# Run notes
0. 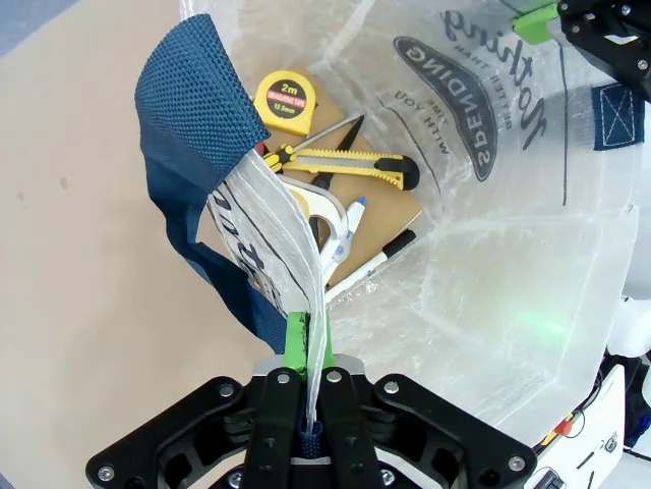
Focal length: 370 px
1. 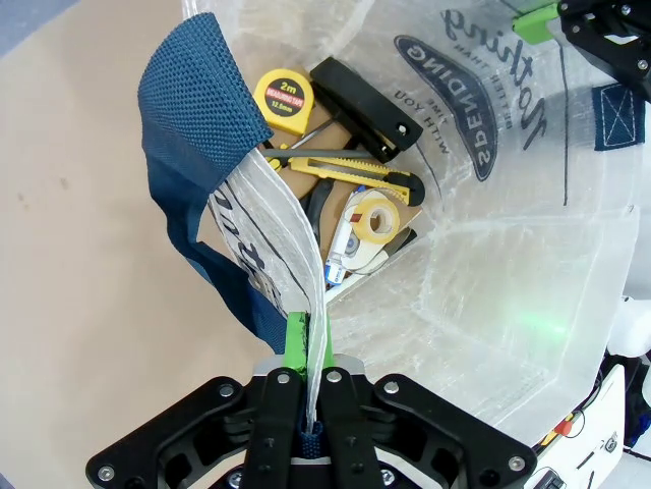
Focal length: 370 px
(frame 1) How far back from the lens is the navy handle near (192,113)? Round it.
0.11 m
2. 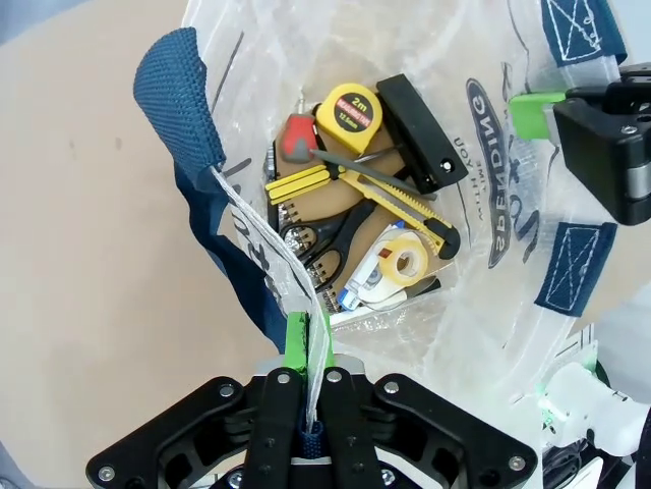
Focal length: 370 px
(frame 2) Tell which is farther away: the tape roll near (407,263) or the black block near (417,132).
The tape roll
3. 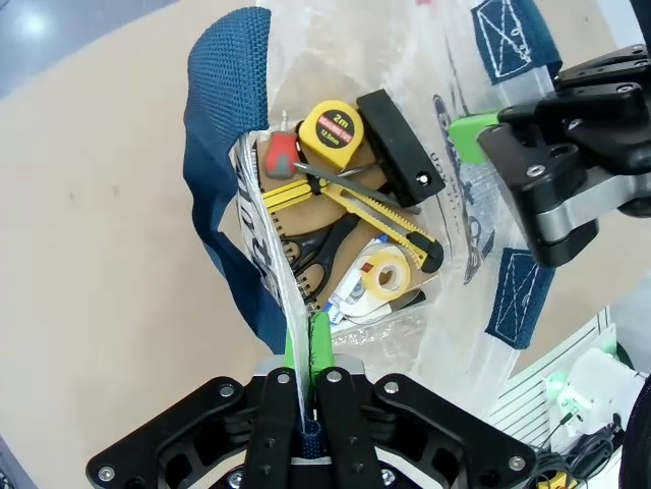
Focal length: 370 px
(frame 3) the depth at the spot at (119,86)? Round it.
0.34 m
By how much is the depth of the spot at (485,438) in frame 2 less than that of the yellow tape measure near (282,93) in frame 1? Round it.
0.28 m
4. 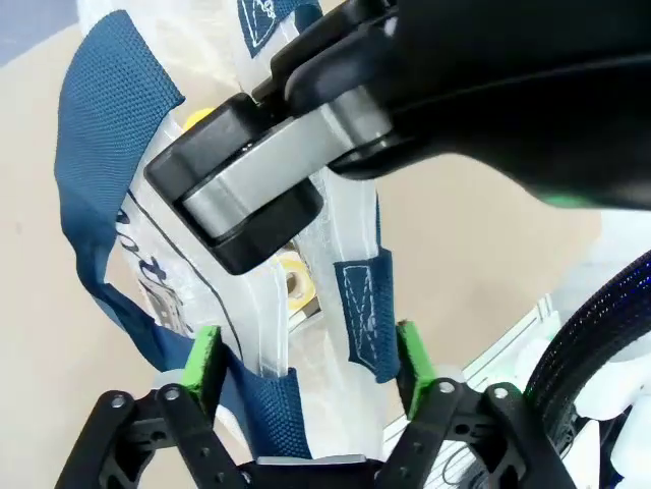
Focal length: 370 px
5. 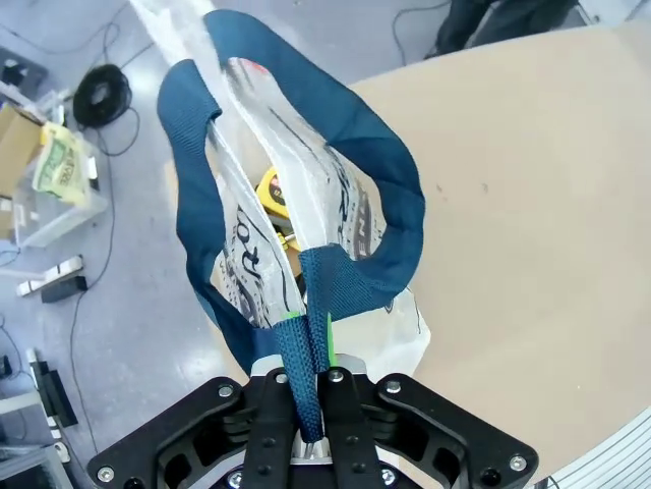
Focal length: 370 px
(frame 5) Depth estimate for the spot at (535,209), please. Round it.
0.41 m
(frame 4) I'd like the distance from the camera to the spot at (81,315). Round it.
0.32 m
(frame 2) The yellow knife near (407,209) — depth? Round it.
0.40 m
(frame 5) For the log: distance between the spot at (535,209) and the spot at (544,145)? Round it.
0.09 m
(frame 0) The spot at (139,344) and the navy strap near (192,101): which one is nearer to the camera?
The navy strap near (192,101)
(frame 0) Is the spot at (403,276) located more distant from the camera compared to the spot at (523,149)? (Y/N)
Y
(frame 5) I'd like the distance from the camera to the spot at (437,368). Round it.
0.40 m
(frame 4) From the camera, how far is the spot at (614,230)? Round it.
0.59 m
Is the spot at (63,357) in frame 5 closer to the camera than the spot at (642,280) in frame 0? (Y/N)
N
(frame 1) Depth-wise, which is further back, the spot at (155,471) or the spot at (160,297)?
The spot at (160,297)
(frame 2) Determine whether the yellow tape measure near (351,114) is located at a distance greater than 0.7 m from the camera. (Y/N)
N
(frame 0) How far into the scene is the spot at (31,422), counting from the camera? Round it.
0.31 m
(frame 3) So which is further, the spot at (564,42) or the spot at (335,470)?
The spot at (564,42)
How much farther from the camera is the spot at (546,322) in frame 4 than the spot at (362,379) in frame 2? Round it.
0.59 m
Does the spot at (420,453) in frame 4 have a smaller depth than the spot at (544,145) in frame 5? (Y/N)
Y
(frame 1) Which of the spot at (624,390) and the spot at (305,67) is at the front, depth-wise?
The spot at (305,67)
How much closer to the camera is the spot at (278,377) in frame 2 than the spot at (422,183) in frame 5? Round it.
0.32 m
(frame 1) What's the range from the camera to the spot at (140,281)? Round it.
0.35 m
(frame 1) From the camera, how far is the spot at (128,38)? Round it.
0.31 m
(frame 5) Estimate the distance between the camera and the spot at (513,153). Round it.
0.42 m
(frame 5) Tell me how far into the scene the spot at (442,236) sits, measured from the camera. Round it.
0.42 m
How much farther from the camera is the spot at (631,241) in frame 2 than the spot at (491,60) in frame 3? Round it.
0.35 m
